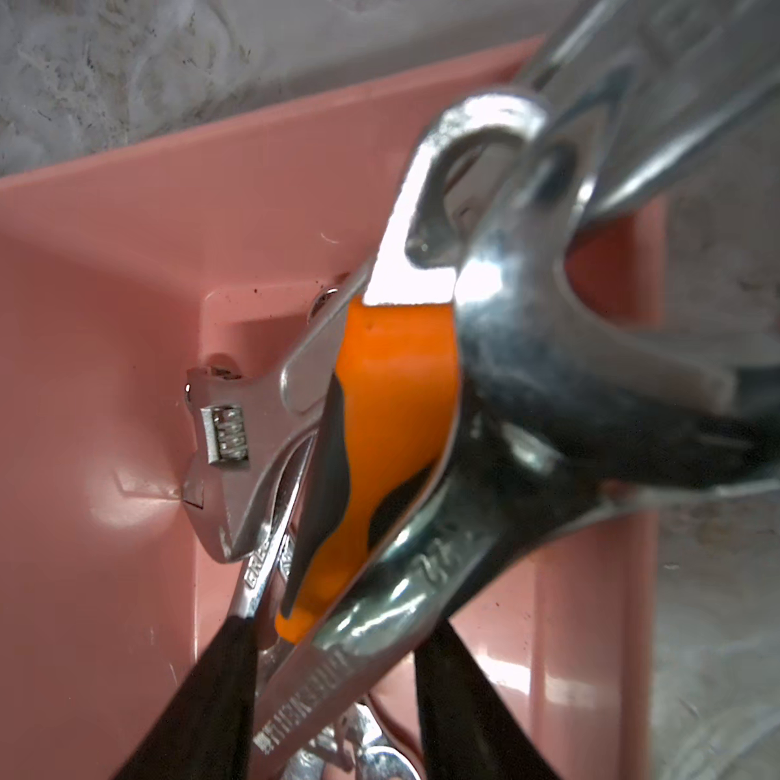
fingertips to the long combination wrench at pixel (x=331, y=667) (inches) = 0.3
